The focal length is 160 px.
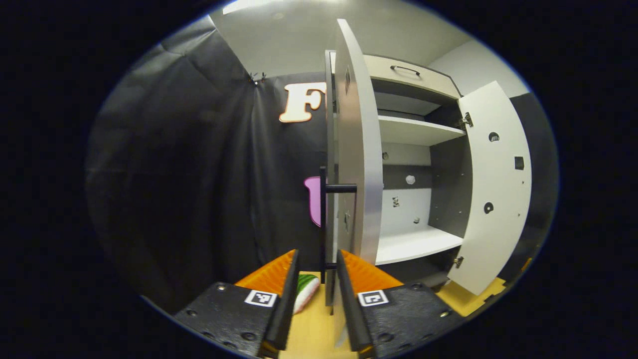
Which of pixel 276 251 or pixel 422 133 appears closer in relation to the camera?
pixel 422 133

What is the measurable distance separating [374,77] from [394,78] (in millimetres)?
61

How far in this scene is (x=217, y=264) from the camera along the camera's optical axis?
1.735 ft

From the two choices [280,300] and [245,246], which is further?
[245,246]

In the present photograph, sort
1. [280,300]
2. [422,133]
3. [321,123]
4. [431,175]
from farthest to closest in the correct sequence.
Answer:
[321,123] → [431,175] → [422,133] → [280,300]

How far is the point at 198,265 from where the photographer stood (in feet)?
1.351

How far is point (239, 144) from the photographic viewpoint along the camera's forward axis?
2.377 feet

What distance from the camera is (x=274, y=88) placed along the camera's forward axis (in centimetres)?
72.8

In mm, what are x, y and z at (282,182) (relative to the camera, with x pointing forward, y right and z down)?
(737, -171, 1)

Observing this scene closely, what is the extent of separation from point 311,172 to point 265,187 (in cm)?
23.8

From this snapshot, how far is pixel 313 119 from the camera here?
28.02 inches

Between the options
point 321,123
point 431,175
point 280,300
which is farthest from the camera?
point 321,123

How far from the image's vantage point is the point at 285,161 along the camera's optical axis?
2.396ft

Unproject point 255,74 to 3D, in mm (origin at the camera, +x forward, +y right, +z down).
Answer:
(740, -402, -781)

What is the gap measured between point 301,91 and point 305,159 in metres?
0.420

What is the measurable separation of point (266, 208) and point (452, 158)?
2.694ft

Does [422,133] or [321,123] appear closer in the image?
[422,133]

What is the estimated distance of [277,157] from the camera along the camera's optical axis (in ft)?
2.394

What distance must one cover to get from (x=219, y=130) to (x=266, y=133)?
24.3 centimetres

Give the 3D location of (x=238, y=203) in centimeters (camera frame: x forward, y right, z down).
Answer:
(70.6, -39.6, 11.8)

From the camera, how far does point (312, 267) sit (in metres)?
0.772

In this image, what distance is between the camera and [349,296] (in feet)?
0.217

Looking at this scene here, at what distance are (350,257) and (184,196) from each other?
59.1cm
